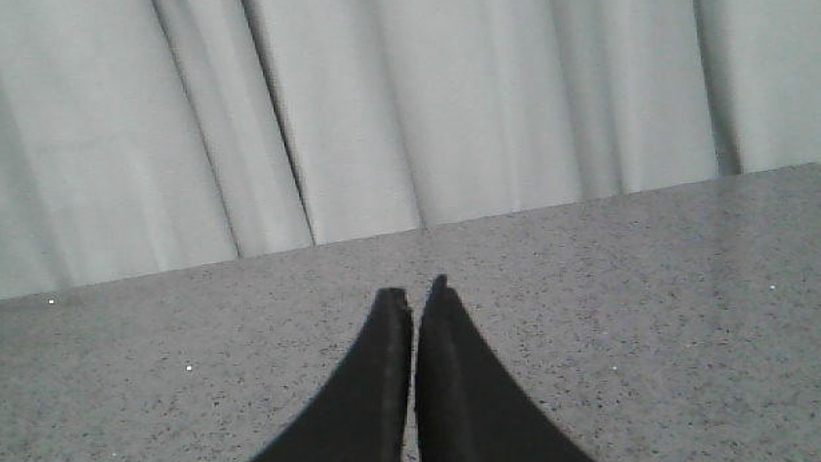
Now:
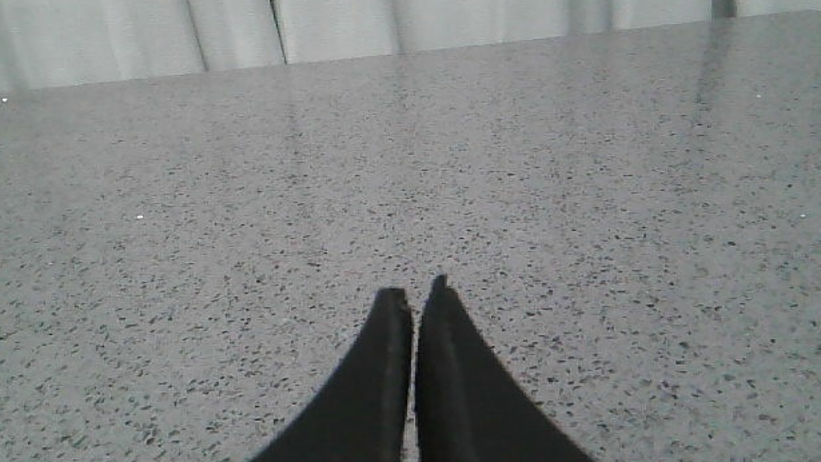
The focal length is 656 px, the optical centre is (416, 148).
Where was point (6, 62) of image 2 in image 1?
[50, 260]
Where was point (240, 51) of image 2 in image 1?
[271, 236]
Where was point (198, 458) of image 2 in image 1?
out of view
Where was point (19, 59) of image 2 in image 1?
[62, 257]
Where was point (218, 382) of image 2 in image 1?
out of view
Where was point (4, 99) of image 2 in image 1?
[50, 297]
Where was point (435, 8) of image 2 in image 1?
[453, 182]
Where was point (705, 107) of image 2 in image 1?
[723, 301]
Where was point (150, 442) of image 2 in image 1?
out of view
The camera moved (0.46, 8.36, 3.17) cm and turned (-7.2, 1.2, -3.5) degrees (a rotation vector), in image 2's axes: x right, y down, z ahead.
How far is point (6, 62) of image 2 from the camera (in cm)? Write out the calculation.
In image 1: (50, 260)
Lens distortion: small
With the camera's turn undone = (50, 260) rotated by (7.2, -1.2, 3.5) degrees = (32, 155)
Disparity in y = 155 - 62 = 93 px
Pixels from centre = 155 - 148 = 7 px
Depth = (focal length * move down - pixels from centre * move ahead) / disparity = (656 * 8.36 - 7 * 3.17) / 93 = (5484.16 - 22.19) / 93 = 5461.97 / 93 = 58.7 cm
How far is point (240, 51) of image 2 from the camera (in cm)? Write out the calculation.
In image 1: (271, 236)
Lens distortion: small
With the camera's turn undone = (271, 236) rotated by (7.2, -1.2, 3.5) degrees = (255, 144)
Disparity in y = 144 - 51 = 93 px
Pixels from centre = 144 - 148 = -4 px
Depth = (focal length * move down - pixels from centre * move ahead) / disparity = (656 * 8.36 - (-4) * 3.17) / 93 = (5484.16 - (-12.68)) / 93 = 5496.84 / 93 = 59.1 cm
